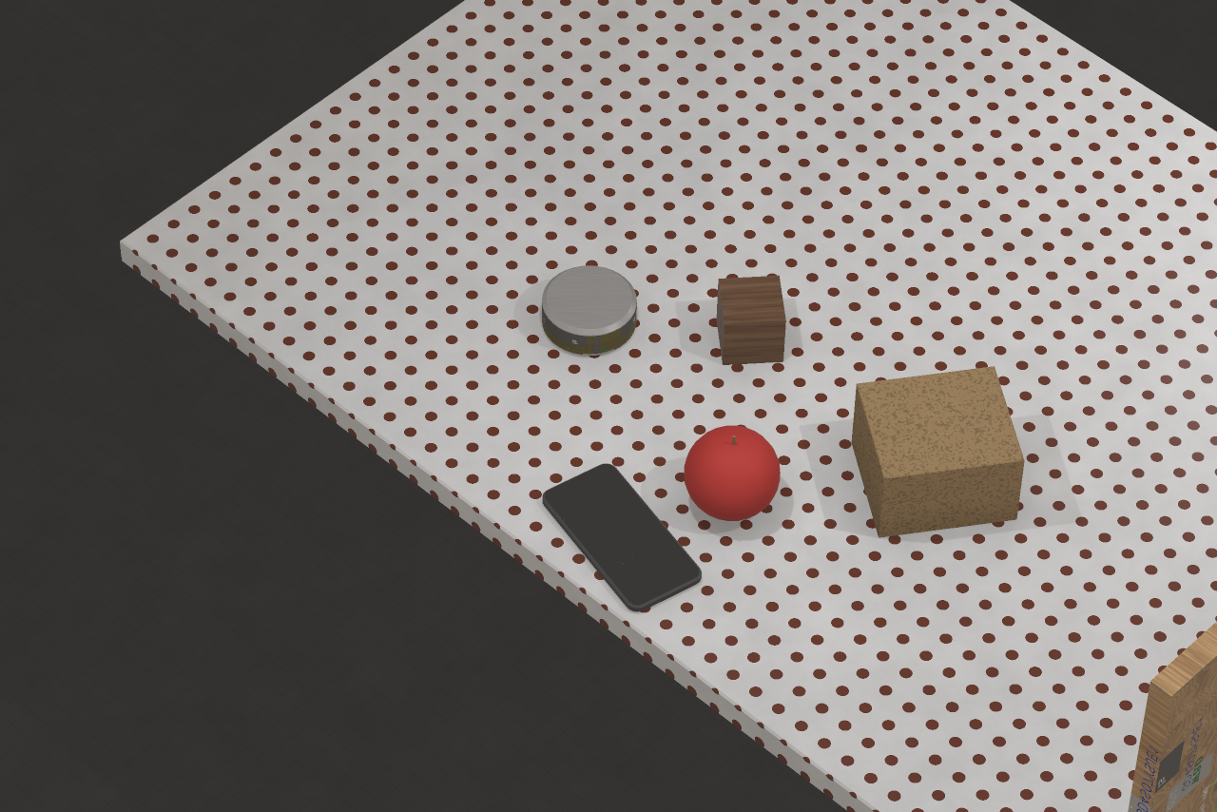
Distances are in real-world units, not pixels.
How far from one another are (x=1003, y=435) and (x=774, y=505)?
0.689 ft

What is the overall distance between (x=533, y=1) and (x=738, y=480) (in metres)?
0.685

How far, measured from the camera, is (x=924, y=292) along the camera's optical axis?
4012mm

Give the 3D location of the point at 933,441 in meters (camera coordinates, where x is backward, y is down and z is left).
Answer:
(-3.788, 0.031, -0.278)

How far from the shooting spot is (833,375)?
3945 millimetres

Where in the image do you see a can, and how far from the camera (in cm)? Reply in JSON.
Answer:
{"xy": [589, 310], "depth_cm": 394.5}

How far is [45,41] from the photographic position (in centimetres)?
530.1

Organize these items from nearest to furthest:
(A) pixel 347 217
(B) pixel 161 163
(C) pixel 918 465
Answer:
1. (C) pixel 918 465
2. (A) pixel 347 217
3. (B) pixel 161 163

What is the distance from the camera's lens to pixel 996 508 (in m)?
3.819

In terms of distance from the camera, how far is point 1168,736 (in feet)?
10.649

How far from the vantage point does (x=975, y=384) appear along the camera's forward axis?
383.2cm

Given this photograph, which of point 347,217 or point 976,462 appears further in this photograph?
point 347,217

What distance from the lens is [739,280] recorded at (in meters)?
3.945

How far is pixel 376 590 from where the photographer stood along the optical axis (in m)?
4.751

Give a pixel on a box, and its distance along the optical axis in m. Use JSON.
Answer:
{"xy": [936, 452], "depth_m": 3.781}

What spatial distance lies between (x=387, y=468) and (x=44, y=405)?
394 millimetres

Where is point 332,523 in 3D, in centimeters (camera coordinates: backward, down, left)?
(-481.2, 12.8, 30.0)

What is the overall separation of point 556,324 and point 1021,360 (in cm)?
41.8

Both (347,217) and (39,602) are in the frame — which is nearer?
(347,217)
